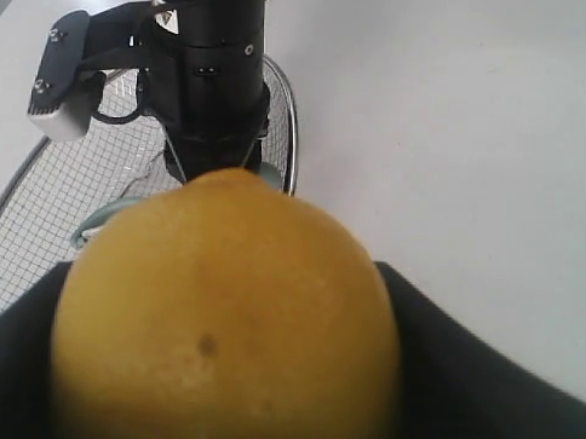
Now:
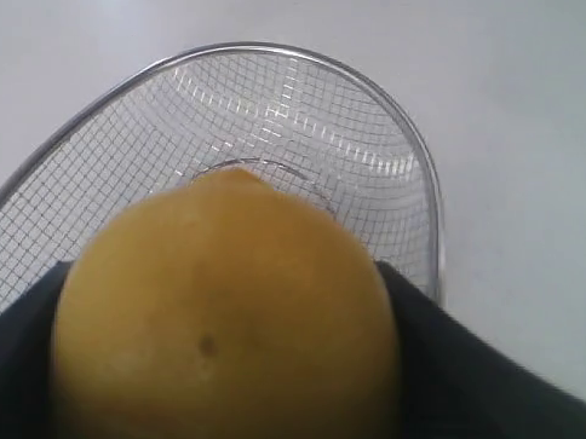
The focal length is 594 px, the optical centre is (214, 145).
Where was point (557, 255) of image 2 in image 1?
[447, 141]
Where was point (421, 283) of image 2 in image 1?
[296, 167]
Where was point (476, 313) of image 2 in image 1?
[387, 201]
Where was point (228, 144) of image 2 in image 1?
hidden
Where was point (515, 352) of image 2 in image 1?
[419, 220]
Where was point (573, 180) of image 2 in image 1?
[456, 82]
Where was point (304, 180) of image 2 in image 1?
hidden
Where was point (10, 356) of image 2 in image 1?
on the gripper
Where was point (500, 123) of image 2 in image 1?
[395, 57]
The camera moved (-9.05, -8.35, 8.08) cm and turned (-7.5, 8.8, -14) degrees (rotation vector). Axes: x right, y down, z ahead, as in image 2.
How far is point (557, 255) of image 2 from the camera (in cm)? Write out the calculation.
In image 1: (447, 141)
Lens distortion: small
Without the rotation = (447, 141) rotated by (7.5, -8.8, 14) degrees = (352, 109)
Parallax in x = 352 - 557 = -205 px
Pixels from centre = 352 - 214 = 138 px
Depth = (focal length * move right - pixels from centre * move ahead) / parallax = (594 * (-9.05) - 138 * 8.08) / (-205) = (-5375.7 - 1115.04) / (-205) = -6490.74 / (-205) = 31.7 cm
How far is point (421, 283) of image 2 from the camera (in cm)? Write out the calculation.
In image 1: (296, 167)
Lens distortion: small
Without the rotation = (296, 167) rotated by (7.5, -8.8, 14) degrees = (207, 98)
Parallax in x = 207 - 421 = -214 px
Pixels from centre = 207 - 214 = -7 px
Depth = (focal length * move right - pixels from centre * move ahead) / parallax = (594 * (-9.05) - (-7) * 8.08) / (-214) = (-5375.7 - (-56.56)) / (-214) = -5319.14 / (-214) = 24.9 cm
